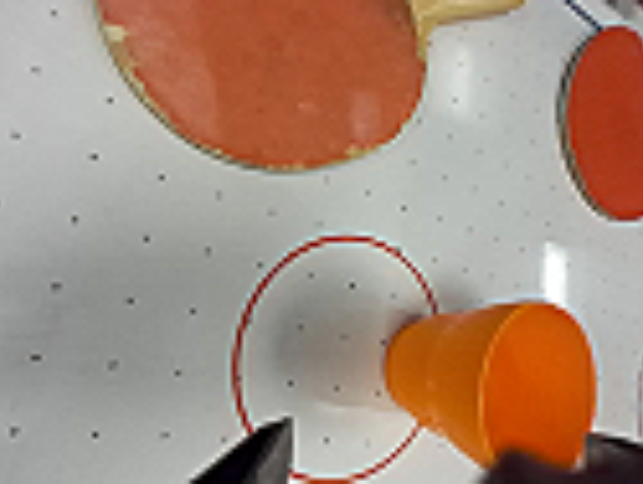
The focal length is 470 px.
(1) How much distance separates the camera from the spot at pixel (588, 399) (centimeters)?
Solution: 20.5
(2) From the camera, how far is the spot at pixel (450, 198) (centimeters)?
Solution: 27.6
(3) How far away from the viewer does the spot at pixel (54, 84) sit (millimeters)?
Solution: 187
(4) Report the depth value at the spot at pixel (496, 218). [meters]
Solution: 0.293
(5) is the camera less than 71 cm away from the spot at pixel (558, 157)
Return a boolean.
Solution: True
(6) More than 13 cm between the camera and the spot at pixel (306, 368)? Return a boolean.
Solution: True
